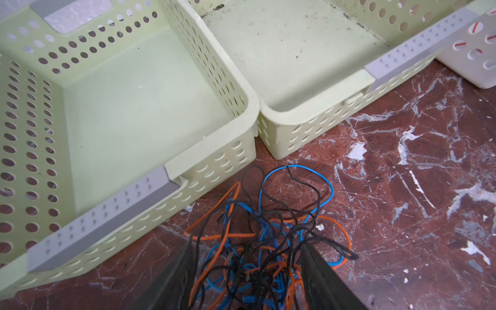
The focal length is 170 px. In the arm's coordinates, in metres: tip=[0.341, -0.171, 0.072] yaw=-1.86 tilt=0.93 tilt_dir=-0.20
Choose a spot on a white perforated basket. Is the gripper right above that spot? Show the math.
White perforated basket: at (130, 116)
Where the gripper would land: (256, 249)
Error right in the image ≈ -0.158 m
Error up in the image ≈ 0.142 m
Image right, in the arm's axes = (cos(yaw), sin(yaw)) = (cos(-1.86), sin(-1.86)) = (-0.285, -0.958)
Image up, in the arm's axes = (-sin(yaw), cos(yaw)) = (0.958, -0.285)
Move = error right · image right + error up · image up = -0.158 · (-0.285, -0.958) + 0.142 · (0.958, -0.285) = (0.181, 0.111) m
New position = tip + move = (0.341, -0.171) + (0.181, 0.111) = (0.522, -0.060) m
Distance to move = √(0.181² + 0.111²) = 0.212 m
Lined up (within 0.02 m)? 0.212 ≥ 0.02, so no
